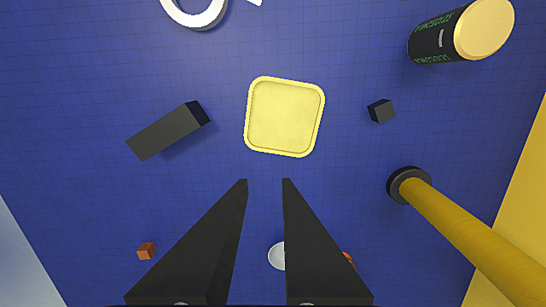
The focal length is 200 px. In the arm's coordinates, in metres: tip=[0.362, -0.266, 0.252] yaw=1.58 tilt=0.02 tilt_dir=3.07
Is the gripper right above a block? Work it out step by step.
Block: at (168, 130)
Spot straight below the gripper: (272, 118)
Offset right in the picture ≈ -0.189 m
Offset up in the picture ≈ -0.006 m
Picture right, in the arm's axes = (cos(yaw), sin(yaw)) = (cos(1.58), sin(1.58)) = (-0.009, 1.000)
Picture up, in the arm's axes = (-sin(yaw), cos(yaw)) = (-1.000, -0.009)
Move = offset right × picture right + offset up × picture up = -0.189 × (-0.009, 1.000) + (-0.006) × (-1.000, -0.009) = (0.008, -0.189) m
Goal = tip + move = (0.362, -0.266) + (0.008, -0.189) = (0.370, -0.455) m
Distance to move = √(0.008² + (-0.189)²) = 0.189 m
Lined up (within 0.02 m)? 0.189 ≥ 0.02, so no
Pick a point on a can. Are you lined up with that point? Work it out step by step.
Can: at (462, 33)
Spot straight below the gripper: (272, 118)
Offset right in the picture ≈ 0.254 m
Offset up in the picture ≈ 0.124 m
Picture right, in the arm's axes = (cos(yaw), sin(yaw)) = (cos(1.58), sin(1.58)) = (-0.009, 1.000)
Picture up, in the arm's axes = (-sin(yaw), cos(yaw)) = (-1.000, -0.009)
Move = offset right × picture right + offset up × picture up = 0.254 × (-0.009, 1.000) + 0.124 × (-1.000, -0.009) = (-0.126, 0.253) m
Goal = tip + move = (0.362, -0.266) + (-0.126, 0.253) = (0.236, -0.013) m
Distance to move = √((-0.126)² + 0.253²) = 0.283 m
Lined up (within 0.02 m)? 0.283 ≥ 0.02, so no
